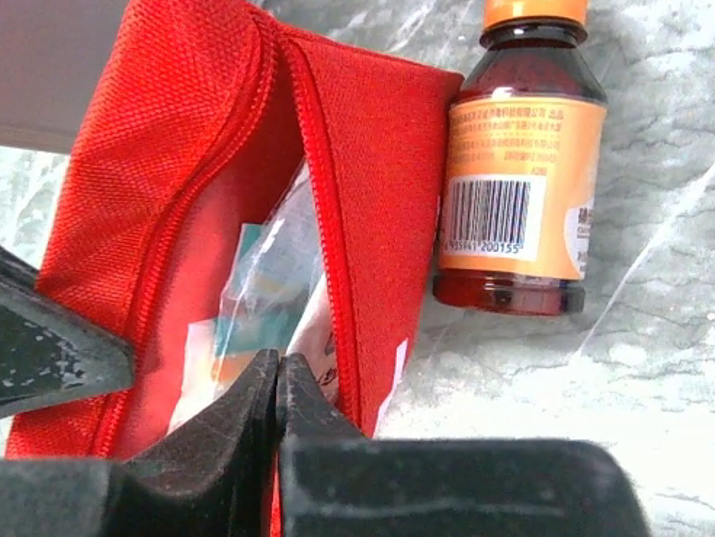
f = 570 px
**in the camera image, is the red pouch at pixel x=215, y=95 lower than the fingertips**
No.

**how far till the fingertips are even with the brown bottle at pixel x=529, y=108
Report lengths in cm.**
5.4 cm in the pointing direction.

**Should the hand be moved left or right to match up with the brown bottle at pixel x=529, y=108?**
Right, as far as I can tell.

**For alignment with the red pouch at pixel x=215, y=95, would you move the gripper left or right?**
Pretty sure it's left.

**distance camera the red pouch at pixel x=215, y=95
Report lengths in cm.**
Looks like 11.1 cm.

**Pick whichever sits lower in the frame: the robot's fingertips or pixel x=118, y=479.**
In the frame, pixel x=118, y=479 appears lower than the robot's fingertips.

